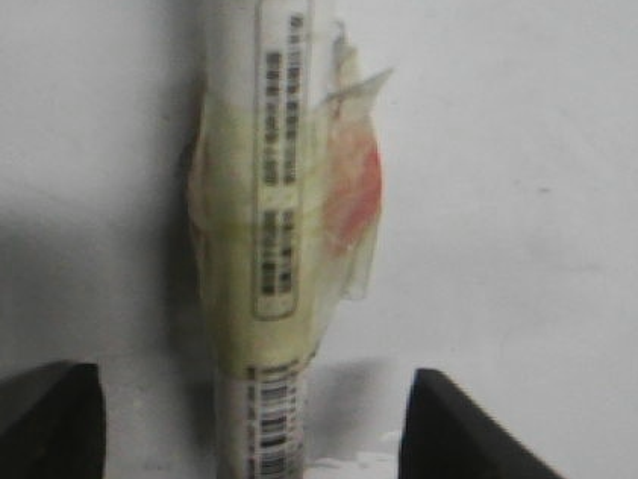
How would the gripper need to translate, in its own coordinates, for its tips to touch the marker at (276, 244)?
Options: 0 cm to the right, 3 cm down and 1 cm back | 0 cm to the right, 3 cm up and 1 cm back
0 cm to the right, 3 cm up and 1 cm back
